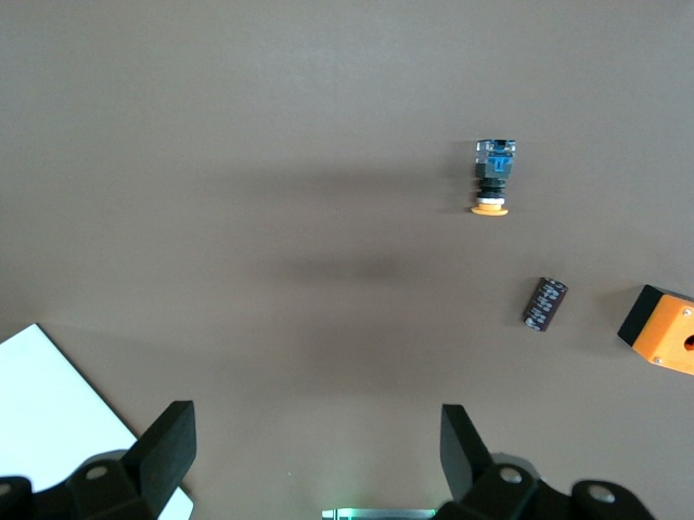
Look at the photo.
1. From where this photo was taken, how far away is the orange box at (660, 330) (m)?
about 0.479 metres
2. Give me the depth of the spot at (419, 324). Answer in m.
about 0.536 metres
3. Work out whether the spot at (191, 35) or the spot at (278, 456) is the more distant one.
the spot at (278, 456)
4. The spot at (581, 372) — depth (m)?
about 0.561 metres
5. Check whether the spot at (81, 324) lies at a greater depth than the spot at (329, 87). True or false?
true
